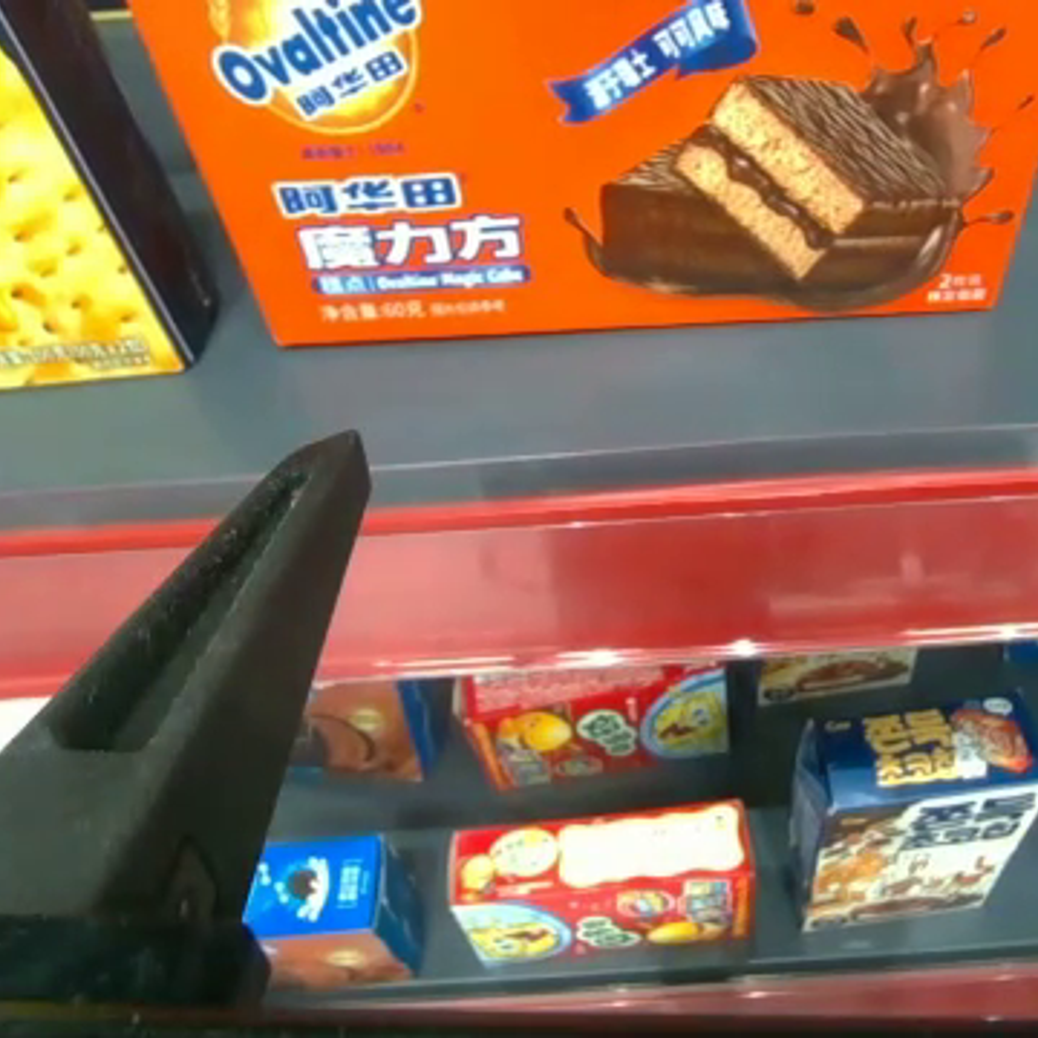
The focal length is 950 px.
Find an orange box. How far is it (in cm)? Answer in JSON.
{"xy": [552, 162], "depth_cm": 19.7}
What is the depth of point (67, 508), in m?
0.205
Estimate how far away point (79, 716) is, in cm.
8.1
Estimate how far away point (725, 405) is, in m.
0.218
